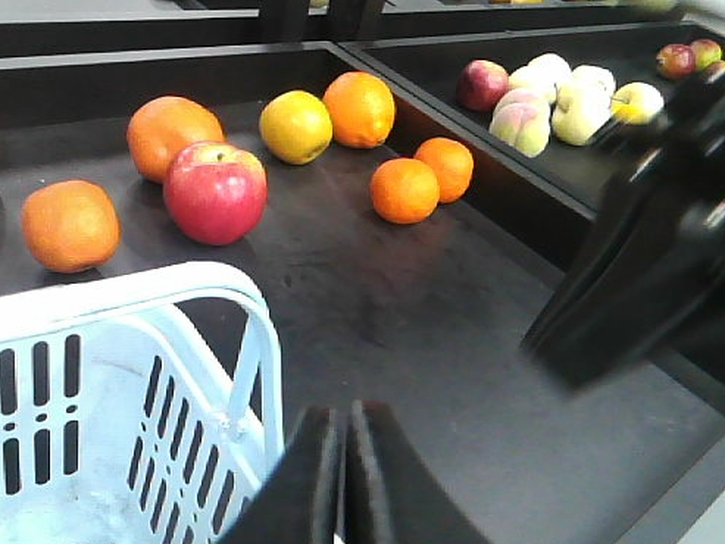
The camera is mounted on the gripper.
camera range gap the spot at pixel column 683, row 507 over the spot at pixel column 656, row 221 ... 250 mm
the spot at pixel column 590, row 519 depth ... 550 mm
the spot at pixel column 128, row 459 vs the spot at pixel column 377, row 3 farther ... the spot at pixel column 377, row 3
